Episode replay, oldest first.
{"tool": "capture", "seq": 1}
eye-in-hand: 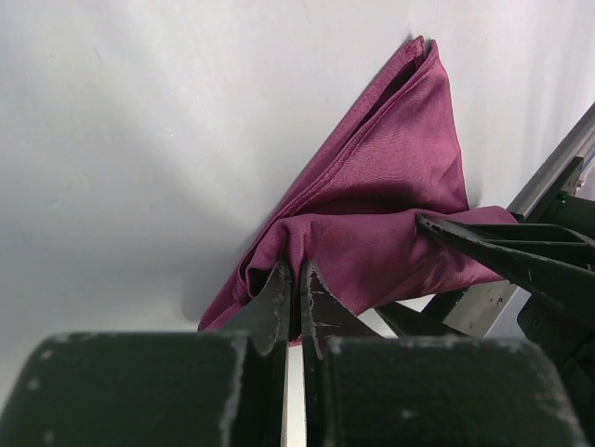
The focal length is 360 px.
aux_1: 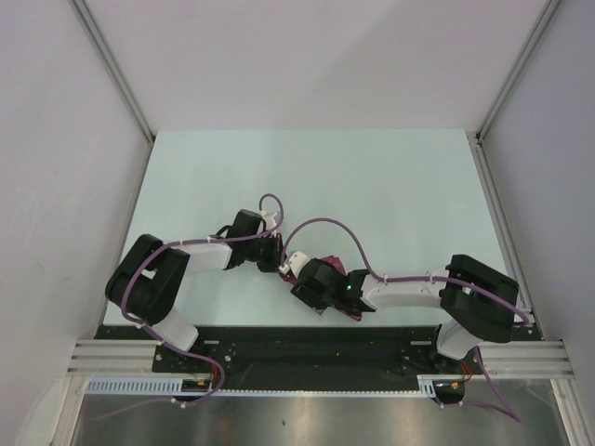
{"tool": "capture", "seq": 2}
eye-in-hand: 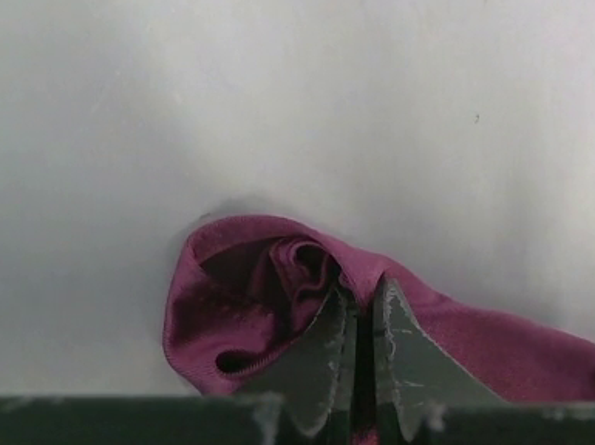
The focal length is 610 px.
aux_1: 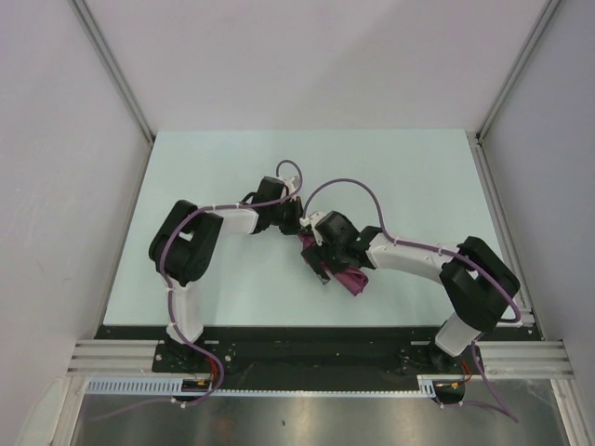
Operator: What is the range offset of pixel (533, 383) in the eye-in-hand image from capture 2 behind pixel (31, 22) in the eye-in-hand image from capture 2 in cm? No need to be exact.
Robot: 10
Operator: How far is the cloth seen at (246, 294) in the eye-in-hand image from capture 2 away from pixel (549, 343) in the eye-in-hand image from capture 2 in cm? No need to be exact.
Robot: 13
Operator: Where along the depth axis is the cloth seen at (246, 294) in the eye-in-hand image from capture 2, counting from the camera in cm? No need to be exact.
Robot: 14
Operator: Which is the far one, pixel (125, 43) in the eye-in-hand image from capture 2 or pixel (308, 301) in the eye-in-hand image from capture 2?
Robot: pixel (308, 301) in the eye-in-hand image from capture 2
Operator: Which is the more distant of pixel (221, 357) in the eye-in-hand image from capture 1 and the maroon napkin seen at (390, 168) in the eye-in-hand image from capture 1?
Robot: maroon napkin seen at (390, 168) in the eye-in-hand image from capture 1
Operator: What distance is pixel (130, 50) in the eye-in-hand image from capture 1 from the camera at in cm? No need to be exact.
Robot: 10
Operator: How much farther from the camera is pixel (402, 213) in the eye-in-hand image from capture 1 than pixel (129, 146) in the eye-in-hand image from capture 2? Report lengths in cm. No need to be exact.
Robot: 8
